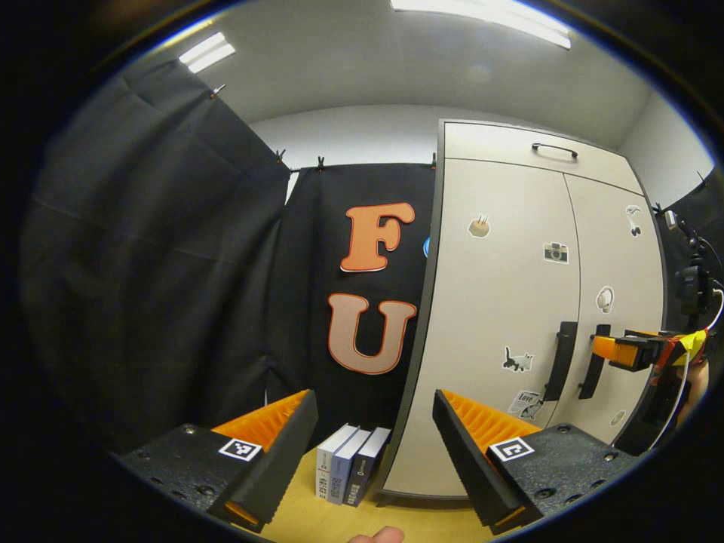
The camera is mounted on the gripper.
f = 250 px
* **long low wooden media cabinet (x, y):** No long low wooden media cabinet visible.
* **camera range to the cabinet located at (500, 317) (inches):** 12.5
* **pixel (494, 369) ↔ pixel (521, 368) distance (inches):** 1.8
